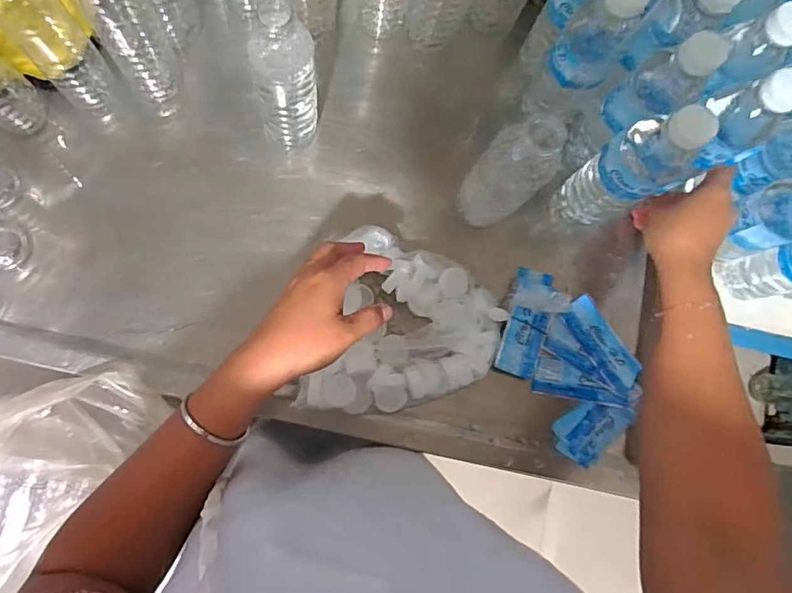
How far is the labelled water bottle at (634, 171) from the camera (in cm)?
45.3
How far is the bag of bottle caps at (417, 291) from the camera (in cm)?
49.6
